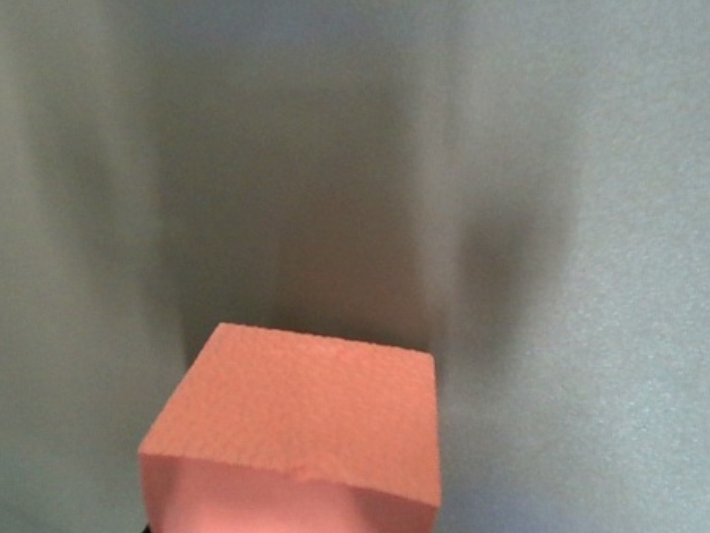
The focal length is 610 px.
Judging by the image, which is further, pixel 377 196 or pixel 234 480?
pixel 377 196

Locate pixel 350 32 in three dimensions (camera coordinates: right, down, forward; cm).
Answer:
(-0.1, -5.5, 14.9)

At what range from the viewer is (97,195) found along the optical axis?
179mm

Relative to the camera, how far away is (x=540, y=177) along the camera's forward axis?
5.86 inches

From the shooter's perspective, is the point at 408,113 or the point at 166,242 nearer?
the point at 408,113

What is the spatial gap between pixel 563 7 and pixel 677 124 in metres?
0.036

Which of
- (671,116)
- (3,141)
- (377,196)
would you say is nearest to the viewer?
(671,116)

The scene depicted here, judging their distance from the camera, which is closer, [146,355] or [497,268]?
[497,268]

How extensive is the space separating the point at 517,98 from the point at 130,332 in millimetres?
132

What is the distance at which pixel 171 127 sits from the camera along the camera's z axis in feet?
0.548

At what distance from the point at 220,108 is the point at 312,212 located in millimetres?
36

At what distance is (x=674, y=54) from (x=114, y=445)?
0.653 feet

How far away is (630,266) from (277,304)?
9.3 cm

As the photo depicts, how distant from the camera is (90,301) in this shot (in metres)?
0.191

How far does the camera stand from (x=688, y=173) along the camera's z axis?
0.463 ft

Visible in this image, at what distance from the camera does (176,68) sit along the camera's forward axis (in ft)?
0.532

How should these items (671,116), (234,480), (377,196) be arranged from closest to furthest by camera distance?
1. (234,480)
2. (671,116)
3. (377,196)

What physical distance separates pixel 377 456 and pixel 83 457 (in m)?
0.140

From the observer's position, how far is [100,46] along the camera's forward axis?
165 millimetres

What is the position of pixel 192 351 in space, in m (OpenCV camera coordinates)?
(-0.051, 0.027, 0.187)

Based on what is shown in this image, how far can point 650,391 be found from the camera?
157mm

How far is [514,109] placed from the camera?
146 millimetres

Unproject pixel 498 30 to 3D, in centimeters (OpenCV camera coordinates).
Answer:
(3.2, -5.2, 14.2)
